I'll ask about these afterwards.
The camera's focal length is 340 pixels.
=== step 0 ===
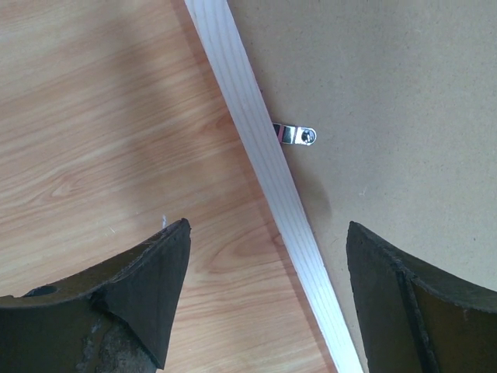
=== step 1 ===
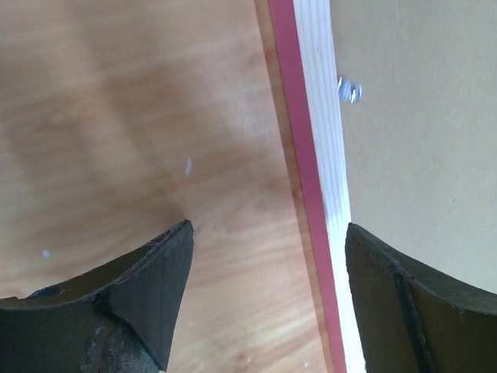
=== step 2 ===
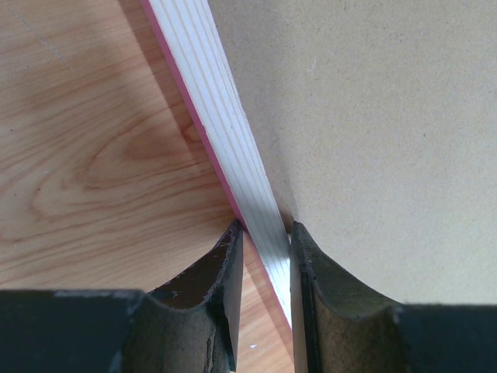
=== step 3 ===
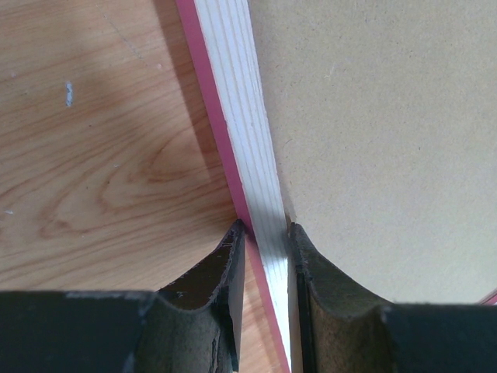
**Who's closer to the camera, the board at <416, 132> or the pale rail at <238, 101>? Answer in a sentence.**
For the board at <416, 132> versus the pale rail at <238, 101>, closer to the camera is the pale rail.

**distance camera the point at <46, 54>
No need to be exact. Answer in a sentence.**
The range from the camera to the point at <46, 54> is 94mm.

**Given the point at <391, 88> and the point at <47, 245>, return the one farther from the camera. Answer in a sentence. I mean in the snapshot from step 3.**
Of the point at <391, 88> and the point at <47, 245>, the camera is farther from the point at <391, 88>.

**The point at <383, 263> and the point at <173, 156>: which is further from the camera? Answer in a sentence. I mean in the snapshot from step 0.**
Of the point at <383, 263> and the point at <173, 156>, the more distant from the viewpoint is the point at <173, 156>.

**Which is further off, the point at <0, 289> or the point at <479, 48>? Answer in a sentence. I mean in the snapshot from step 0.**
Comparing the point at <479, 48> and the point at <0, 289>, the more distant object is the point at <0, 289>.

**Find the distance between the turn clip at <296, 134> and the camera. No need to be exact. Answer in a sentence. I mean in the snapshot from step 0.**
Seen from the camera, the turn clip at <296, 134> lies at a depth of 151mm.

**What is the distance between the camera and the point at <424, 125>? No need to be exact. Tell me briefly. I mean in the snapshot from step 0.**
The scene depth at the point at <424, 125> is 154mm.

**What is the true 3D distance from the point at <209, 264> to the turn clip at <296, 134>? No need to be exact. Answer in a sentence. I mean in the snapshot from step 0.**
Between the point at <209, 264> and the turn clip at <296, 134>, the distance is 83mm.

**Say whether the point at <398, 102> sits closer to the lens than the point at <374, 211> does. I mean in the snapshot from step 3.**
yes

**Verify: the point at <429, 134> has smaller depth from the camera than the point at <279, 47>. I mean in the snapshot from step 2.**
no

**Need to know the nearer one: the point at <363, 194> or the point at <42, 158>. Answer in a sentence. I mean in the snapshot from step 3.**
For the point at <363, 194> versus the point at <42, 158>, closer to the camera is the point at <42, 158>.

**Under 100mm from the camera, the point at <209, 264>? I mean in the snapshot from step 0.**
no

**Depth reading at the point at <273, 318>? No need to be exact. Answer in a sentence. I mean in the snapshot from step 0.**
The estimated depth of the point at <273, 318> from the camera is 198mm.

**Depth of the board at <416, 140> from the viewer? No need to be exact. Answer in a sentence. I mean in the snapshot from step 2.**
From where the picture was taken, the board at <416, 140> is about 158mm away.

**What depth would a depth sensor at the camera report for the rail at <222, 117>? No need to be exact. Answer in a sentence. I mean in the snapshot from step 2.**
The rail at <222, 117> has a depth from the camera of 115mm.

